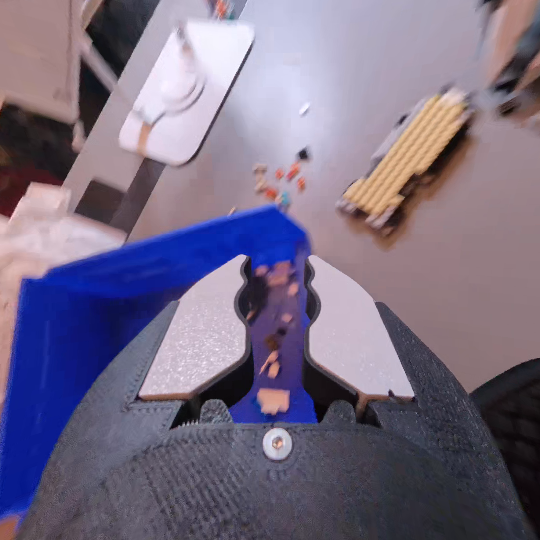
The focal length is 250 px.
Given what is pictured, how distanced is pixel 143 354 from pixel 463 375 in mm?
254

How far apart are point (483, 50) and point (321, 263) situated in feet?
1.09

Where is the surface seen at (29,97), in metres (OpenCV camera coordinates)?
(-0.189, -0.135, 0.205)

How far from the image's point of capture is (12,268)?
294mm

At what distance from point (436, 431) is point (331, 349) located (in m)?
0.03

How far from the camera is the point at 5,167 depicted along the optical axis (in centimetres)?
180.1

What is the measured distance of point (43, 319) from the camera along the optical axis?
27.1 cm

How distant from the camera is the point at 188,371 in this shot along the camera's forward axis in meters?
0.07

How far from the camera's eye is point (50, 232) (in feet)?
1.03

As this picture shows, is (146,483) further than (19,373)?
No

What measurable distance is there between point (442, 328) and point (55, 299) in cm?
40.3

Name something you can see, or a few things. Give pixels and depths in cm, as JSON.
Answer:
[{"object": "blue bin", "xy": [144, 268], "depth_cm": 26.4}]

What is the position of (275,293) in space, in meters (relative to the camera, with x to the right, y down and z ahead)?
(0.007, 0.028, 0.276)

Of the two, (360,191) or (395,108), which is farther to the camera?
(395,108)

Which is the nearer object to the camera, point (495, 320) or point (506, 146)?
point (495, 320)

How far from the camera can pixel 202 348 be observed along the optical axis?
0.246ft

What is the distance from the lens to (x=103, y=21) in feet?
5.51

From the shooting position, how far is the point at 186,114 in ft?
1.25
